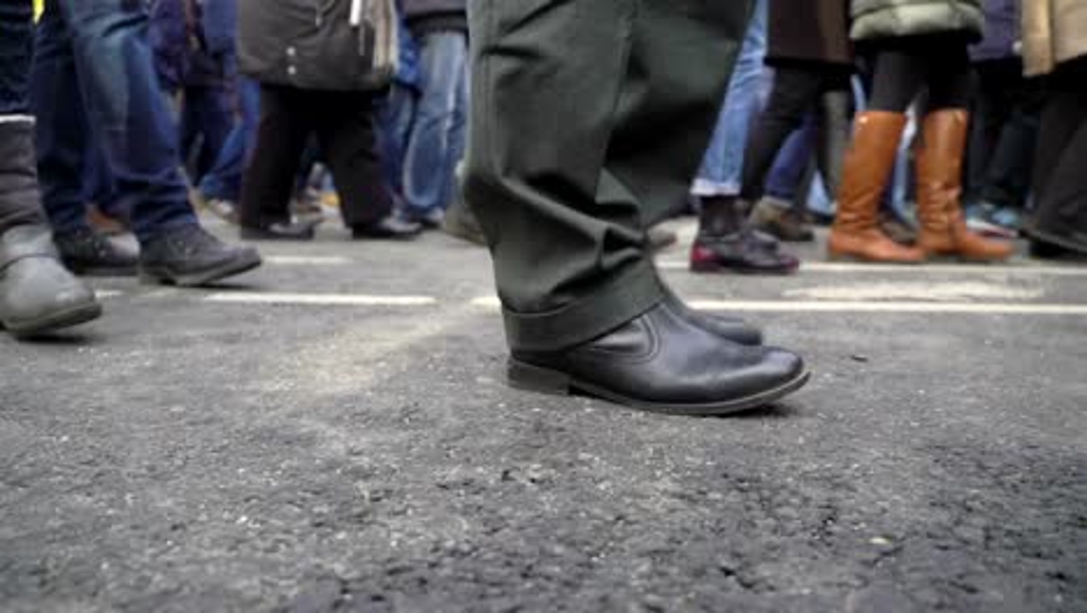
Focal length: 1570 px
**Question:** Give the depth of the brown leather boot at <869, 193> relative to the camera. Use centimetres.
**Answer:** 397 cm.

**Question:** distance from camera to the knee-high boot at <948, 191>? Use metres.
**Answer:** 4.06 m.

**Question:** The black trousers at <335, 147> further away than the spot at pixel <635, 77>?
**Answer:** Yep.

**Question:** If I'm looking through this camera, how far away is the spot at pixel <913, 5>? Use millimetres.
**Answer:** 3681 mm.

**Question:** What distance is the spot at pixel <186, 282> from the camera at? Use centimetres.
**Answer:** 322 cm.

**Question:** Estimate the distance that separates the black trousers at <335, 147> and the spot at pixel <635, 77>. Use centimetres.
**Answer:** 250 cm.

